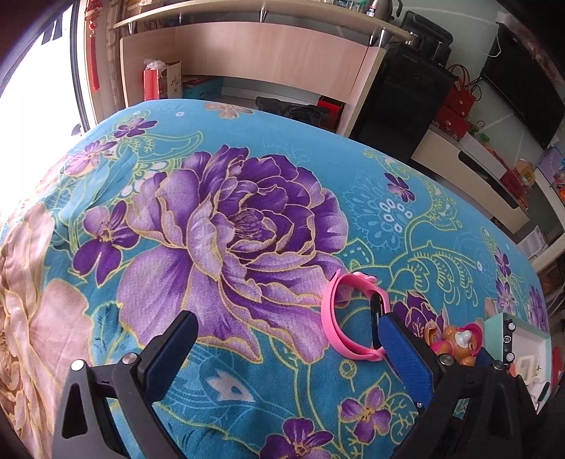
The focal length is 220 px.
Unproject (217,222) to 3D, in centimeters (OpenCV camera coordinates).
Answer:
(-5.3, -2.0, 16.1)

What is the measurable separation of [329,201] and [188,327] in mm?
160

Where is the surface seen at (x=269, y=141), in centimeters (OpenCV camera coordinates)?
(-2.0, -12.7, 23.4)

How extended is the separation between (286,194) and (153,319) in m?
0.148

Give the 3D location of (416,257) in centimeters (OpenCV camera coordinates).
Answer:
(12.7, 0.8, 18.5)

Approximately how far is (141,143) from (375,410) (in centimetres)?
34.6

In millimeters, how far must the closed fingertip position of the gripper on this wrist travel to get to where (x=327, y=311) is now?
26

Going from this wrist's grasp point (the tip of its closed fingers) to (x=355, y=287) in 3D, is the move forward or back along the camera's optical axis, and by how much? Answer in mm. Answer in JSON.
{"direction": "forward", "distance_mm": 23}

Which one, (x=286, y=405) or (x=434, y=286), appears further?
(x=434, y=286)

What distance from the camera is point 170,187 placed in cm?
16.9

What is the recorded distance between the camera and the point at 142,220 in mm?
145

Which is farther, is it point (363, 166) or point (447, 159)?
point (447, 159)

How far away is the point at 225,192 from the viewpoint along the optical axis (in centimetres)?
17.9

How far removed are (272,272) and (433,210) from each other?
8.86 inches

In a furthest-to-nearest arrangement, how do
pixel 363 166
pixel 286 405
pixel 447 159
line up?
1. pixel 447 159
2. pixel 363 166
3. pixel 286 405

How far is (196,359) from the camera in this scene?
0.107 meters

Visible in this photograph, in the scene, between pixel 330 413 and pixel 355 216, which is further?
pixel 355 216

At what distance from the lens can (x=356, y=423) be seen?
0.101 metres

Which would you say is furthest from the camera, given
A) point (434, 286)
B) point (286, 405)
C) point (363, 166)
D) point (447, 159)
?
point (447, 159)

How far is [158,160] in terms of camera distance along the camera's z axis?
0.184 m

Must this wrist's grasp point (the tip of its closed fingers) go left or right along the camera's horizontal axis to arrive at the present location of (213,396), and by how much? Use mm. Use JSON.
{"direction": "left", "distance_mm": 41}

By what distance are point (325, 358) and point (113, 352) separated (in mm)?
138

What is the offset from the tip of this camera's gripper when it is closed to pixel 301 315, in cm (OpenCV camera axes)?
(1.0, 0.9, 0.6)

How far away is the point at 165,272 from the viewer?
130mm

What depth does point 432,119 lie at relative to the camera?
30.37 inches

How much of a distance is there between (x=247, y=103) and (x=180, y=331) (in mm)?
1527

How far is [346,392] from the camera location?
114 millimetres
